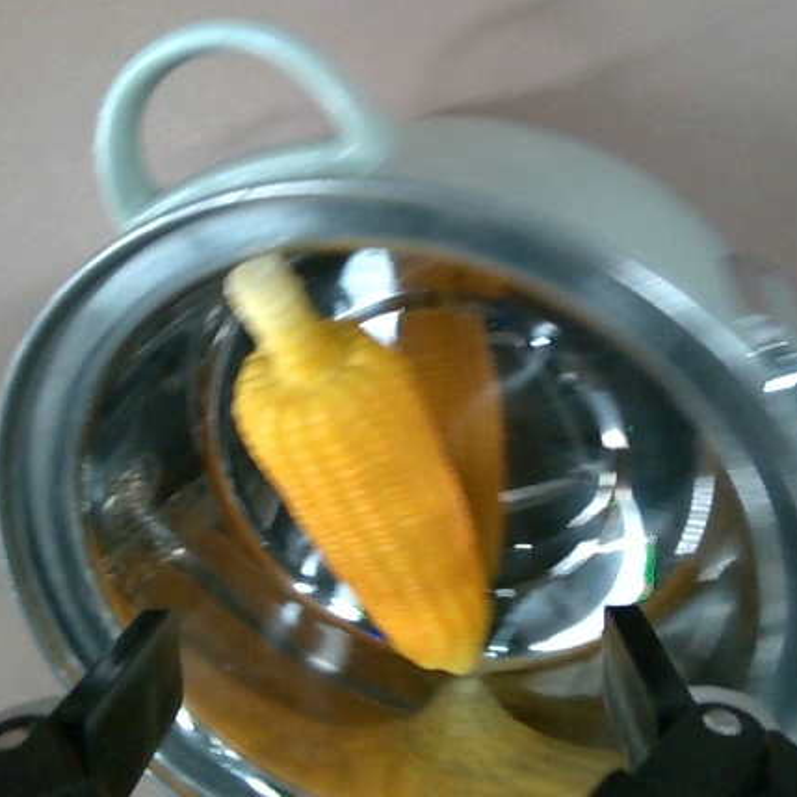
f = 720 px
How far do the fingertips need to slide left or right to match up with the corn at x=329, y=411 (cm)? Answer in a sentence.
Taken left-right from the claw, the corn at x=329, y=411 is located 2.1 centimetres to the left.
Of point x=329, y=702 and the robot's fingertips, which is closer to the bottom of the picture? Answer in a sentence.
Point x=329, y=702 is nearer the bottom of the picture than the robot's fingertips.
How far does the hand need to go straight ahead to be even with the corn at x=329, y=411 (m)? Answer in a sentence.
Counting only the direction the gripper points, the corn at x=329, y=411 is ahead of the jaw tips by 0.045 metres.
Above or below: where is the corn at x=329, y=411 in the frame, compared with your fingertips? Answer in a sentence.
In the frame, the corn at x=329, y=411 is above the fingertips.
